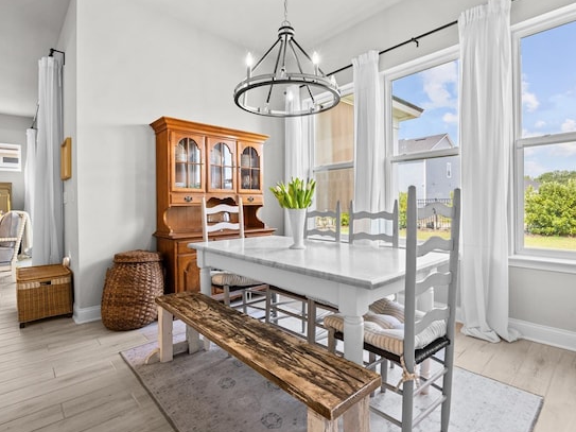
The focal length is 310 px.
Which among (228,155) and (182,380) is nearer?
(182,380)

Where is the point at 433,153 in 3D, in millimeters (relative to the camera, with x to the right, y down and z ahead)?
(1449, -628, 3138)

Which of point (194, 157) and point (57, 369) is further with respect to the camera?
point (194, 157)

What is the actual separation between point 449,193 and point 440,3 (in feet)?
5.82

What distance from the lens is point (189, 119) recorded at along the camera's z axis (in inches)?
138

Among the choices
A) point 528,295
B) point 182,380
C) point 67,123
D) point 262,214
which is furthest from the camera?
point 262,214

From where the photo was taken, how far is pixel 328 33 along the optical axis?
12.5ft

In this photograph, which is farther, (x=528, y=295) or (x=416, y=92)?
(x=416, y=92)

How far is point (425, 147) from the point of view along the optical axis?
324 cm

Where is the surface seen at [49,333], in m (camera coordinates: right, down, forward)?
(-2.03, 1.00, 2.58)

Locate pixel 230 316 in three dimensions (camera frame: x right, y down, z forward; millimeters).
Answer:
(-334, 582, 1787)

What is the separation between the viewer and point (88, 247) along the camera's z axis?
2824 millimetres

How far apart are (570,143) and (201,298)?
2988mm

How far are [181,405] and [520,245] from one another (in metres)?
2.81

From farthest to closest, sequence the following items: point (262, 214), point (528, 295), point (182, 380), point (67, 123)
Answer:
1. point (262, 214)
2. point (67, 123)
3. point (528, 295)
4. point (182, 380)

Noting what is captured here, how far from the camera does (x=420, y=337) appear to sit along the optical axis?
4.47ft

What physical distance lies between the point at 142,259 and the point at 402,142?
9.58 feet

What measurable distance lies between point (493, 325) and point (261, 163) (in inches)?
110

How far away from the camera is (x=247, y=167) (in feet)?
12.1

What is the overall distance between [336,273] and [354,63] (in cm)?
294

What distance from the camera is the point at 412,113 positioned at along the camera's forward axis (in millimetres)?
3370

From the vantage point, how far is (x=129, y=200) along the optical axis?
307 centimetres

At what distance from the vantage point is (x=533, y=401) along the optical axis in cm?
172
